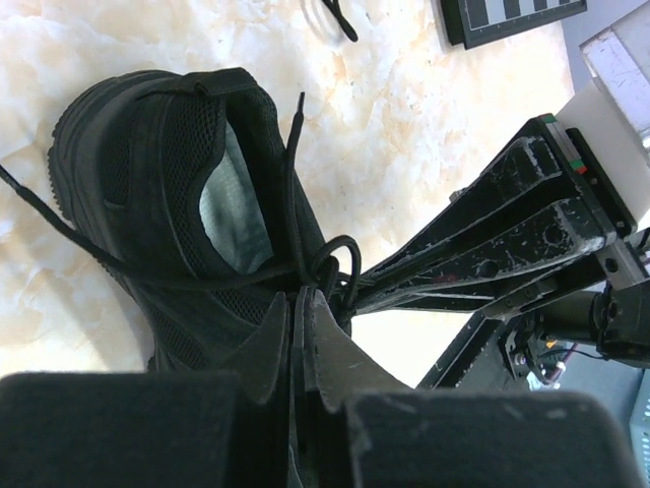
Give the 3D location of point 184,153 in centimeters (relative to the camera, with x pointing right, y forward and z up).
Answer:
(-4.8, 14.5, 3.1)

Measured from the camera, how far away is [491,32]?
436 mm

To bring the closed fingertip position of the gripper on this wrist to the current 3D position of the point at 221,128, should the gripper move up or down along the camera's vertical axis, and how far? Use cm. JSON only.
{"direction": "up", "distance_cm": 5.7}

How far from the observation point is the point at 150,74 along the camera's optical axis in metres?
0.192

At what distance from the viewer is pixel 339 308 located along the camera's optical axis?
0.206m

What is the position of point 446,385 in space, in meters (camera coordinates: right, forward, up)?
(0.119, 0.438, -0.140)

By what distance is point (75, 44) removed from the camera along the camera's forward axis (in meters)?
0.211

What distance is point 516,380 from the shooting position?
51.6 cm

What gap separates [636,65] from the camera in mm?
134

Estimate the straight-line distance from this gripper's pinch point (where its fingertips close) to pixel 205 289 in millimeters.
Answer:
42

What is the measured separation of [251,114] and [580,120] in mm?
135

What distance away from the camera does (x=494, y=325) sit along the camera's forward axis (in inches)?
19.46

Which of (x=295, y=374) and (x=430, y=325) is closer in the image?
(x=295, y=374)

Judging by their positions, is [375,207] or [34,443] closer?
[34,443]

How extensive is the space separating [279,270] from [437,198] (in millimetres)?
273

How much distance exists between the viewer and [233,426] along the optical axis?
0.105ft

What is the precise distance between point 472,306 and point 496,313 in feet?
0.041

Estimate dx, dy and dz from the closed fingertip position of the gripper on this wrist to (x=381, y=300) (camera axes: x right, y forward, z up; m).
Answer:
(0.037, 0.081, -0.010)

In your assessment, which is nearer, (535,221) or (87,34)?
(535,221)

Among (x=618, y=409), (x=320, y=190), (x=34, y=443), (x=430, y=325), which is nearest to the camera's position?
(x=34, y=443)

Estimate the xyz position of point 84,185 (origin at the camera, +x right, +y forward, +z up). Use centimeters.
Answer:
(-10.2, 18.0, 2.5)

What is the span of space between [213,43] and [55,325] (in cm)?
18.2

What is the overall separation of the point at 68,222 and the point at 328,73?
20.7 cm

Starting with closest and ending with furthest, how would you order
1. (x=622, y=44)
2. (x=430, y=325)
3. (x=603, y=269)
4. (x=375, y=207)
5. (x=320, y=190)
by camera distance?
(x=622, y=44) → (x=603, y=269) → (x=320, y=190) → (x=375, y=207) → (x=430, y=325)

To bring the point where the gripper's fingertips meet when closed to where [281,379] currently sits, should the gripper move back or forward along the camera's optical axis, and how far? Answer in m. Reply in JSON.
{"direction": "back", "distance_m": 0.073}

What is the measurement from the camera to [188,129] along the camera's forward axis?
0.143 m

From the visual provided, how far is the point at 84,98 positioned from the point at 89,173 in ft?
0.125
